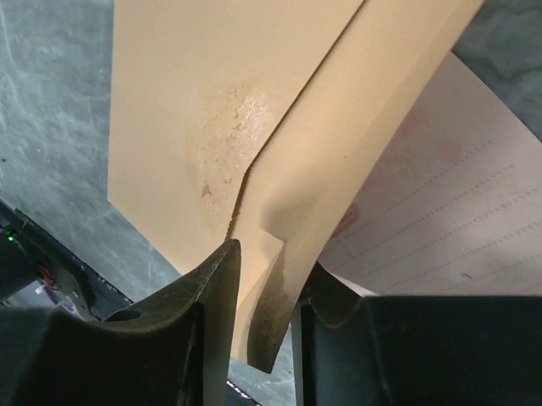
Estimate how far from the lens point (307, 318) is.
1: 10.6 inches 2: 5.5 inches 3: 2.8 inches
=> 3
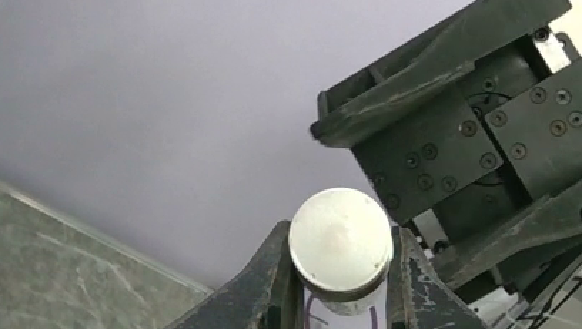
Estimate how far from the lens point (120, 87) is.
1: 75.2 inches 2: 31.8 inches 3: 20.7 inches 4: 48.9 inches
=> 2
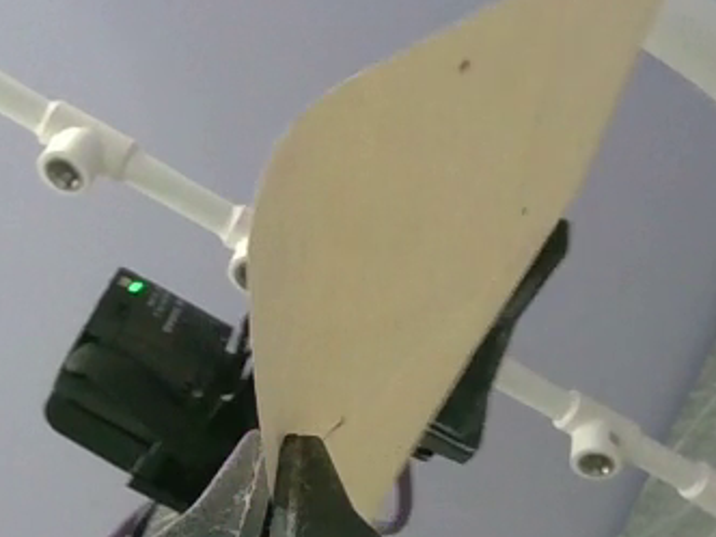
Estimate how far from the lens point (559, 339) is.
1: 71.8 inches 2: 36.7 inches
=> 2
